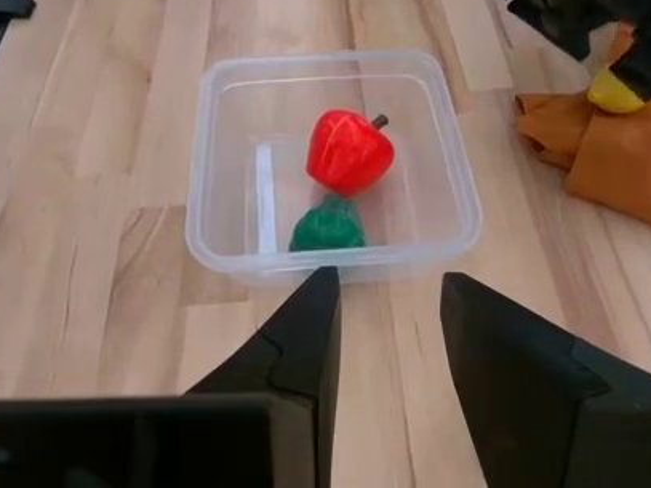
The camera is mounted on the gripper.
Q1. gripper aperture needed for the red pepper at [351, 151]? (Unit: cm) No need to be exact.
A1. 6cm, roughly.

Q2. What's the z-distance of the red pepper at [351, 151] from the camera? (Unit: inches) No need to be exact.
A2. 14in, roughly.

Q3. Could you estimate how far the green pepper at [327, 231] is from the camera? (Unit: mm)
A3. Approximately 317mm.

